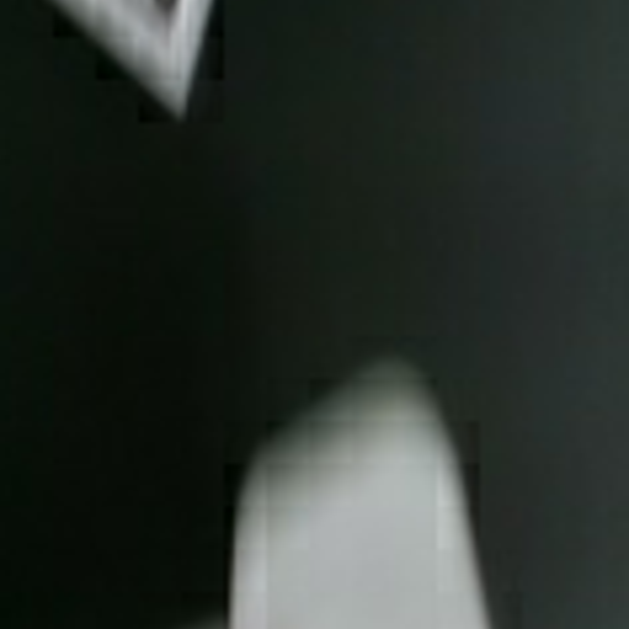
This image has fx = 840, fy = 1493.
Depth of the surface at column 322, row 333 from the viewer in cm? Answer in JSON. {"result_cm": 20.8}
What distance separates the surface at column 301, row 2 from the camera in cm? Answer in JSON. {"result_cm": 19.6}
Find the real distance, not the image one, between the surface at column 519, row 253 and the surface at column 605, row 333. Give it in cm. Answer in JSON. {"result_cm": 2.6}
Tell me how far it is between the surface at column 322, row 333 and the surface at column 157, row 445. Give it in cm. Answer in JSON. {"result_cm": 4.4}
